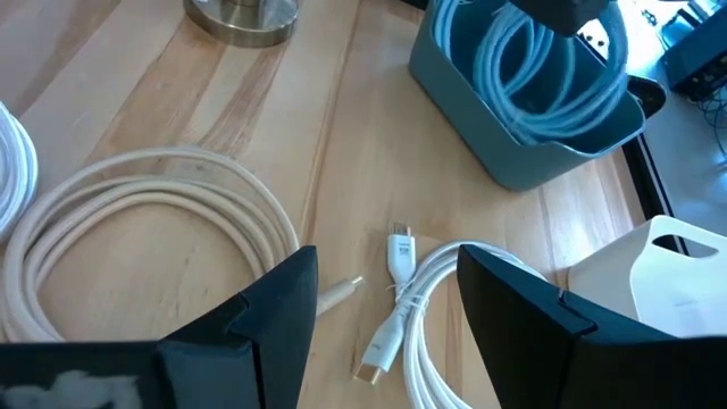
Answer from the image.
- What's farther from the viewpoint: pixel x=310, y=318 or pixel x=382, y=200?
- Pixel x=382, y=200
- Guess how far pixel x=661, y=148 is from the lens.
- About 209.4 centimeters
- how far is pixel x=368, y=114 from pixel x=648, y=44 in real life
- About 328.6 centimeters
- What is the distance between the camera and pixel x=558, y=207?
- About 35.0 centimeters
